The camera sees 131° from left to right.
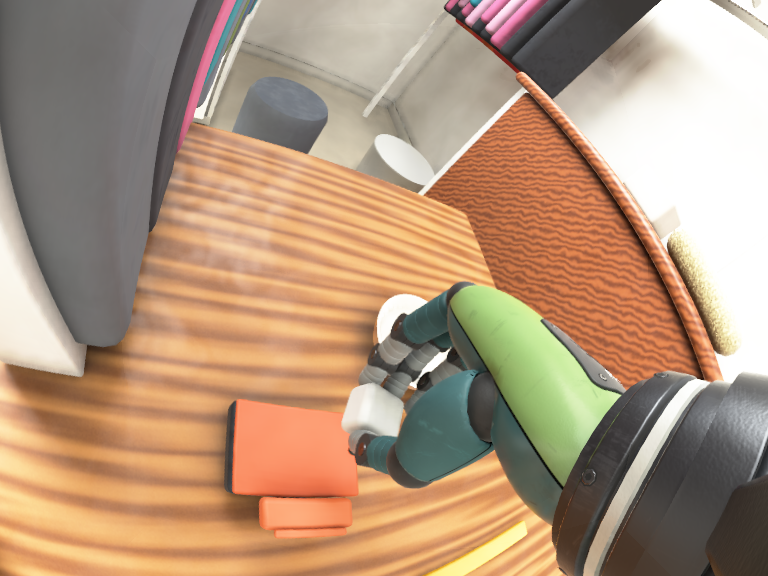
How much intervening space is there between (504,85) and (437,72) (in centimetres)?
82.0

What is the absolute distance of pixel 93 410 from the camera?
0.548 feet

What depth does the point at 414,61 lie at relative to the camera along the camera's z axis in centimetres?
246.3

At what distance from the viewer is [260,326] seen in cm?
28.7

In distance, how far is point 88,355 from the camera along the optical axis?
0.597 feet

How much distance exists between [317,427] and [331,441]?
15 mm

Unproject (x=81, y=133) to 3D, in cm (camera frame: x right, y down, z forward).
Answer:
(-8.9, -4.6, 6.3)

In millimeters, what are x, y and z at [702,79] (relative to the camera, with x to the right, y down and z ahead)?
(1386, -908, 781)

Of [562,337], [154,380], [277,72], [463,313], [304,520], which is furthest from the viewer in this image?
[277,72]

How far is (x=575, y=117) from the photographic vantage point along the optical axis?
1.36 m

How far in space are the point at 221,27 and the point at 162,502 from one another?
431 millimetres

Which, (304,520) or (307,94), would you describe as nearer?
(304,520)

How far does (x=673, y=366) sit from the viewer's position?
1.445 feet

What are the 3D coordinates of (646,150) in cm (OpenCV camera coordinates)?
(113.8, -59.6, 106.2)

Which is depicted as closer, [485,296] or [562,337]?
[562,337]

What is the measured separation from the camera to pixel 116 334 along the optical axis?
0.17 metres

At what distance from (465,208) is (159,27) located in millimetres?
936

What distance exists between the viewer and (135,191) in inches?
5.35

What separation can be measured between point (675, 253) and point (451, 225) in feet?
1.42

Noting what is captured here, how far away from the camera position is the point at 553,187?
2.320 feet

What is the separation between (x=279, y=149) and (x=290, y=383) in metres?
0.32

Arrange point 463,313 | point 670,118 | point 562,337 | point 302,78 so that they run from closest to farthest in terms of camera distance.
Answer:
point 562,337 → point 463,313 → point 670,118 → point 302,78

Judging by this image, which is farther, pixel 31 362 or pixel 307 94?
pixel 307 94
